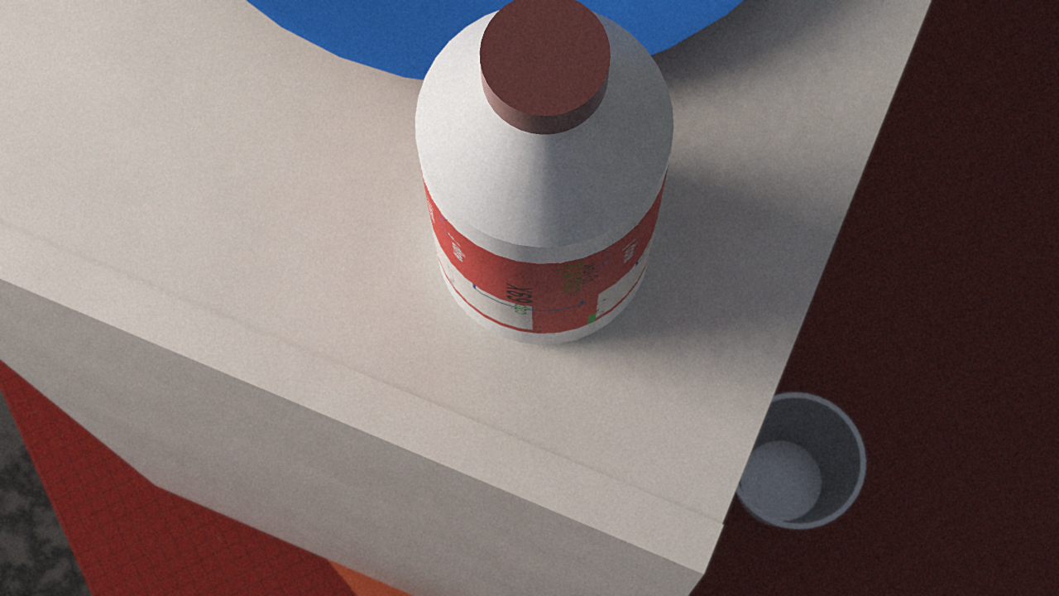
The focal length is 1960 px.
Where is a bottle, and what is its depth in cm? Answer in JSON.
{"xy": [543, 167], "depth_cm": 46.9}
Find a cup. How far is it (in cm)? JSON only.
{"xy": [802, 463], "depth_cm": 116.9}
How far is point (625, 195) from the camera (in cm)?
48.4
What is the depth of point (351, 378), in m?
0.59
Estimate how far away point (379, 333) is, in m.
0.59
